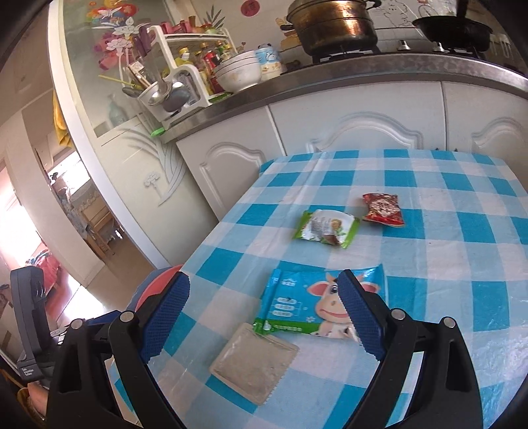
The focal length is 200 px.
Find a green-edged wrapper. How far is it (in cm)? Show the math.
Location: (325, 227)
Edge pixels: (324, 243), (331, 210)
Size in the image = sqrt((331 - 324)**2 + (243 - 210)**2) = 34 px
Real size ~ 4.0 cm
Distance from the camera = focal length * real size / size in the image = 200 * 4.0 / 34 = 23.5 cm
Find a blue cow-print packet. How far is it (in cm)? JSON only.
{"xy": [297, 307], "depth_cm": 16.7}
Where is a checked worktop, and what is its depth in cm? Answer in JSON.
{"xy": [429, 231], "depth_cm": 18.4}
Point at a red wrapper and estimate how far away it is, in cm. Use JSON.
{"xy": [382, 207], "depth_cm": 21.9}
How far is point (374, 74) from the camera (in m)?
0.27
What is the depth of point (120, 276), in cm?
152.2
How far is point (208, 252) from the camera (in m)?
0.30
